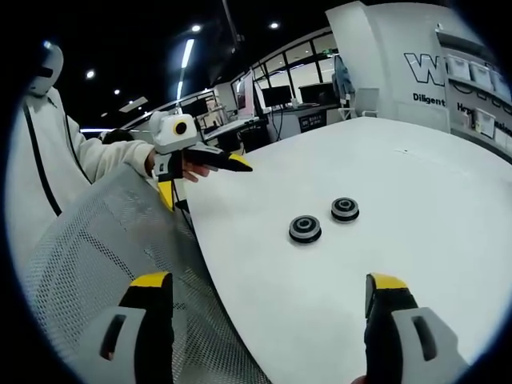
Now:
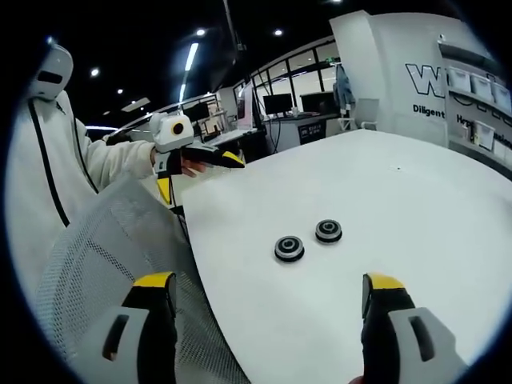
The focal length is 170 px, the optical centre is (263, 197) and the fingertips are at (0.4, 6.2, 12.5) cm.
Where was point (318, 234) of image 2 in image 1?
[334, 212]
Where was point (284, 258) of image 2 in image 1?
[300, 238]
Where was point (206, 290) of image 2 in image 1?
[215, 282]
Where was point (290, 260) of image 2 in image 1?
[306, 241]
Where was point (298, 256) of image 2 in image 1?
[314, 236]
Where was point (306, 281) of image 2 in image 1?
[325, 262]
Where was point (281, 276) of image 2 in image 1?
[296, 259]
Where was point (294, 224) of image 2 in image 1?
[307, 205]
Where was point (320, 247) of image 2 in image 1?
[337, 226]
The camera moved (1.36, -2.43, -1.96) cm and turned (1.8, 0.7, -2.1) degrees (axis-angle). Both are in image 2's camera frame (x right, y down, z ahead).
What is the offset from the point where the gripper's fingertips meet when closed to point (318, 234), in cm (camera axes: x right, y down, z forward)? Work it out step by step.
In image 1: (334, 212)
Lens distortion: too large to triangulate
Depth ≈ 25.4 cm
Right of the camera ≈ 8.6 cm
Down from the camera ≈ 5.9 cm
Offset = (right, down, depth) - fingertips = (8.6, 5.9, 25.4) - (0.4, 6.2, 12.5) = (8.2, -0.3, 12.9) cm
Is that point where the fingertips would close? no
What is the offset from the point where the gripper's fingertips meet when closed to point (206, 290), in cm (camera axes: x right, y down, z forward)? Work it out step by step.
In image 1: (215, 282)
Lens distortion: too large to triangulate
Depth ≈ 21.7 cm
Right of the camera ≈ -8.5 cm
Down from the camera ≈ 13.9 cm
Offset = (right, down, depth) - fingertips = (-8.5, 13.9, 21.7) - (0.4, 6.2, 12.5) = (-8.9, 7.7, 9.2) cm
Is that point where the fingertips would close? no
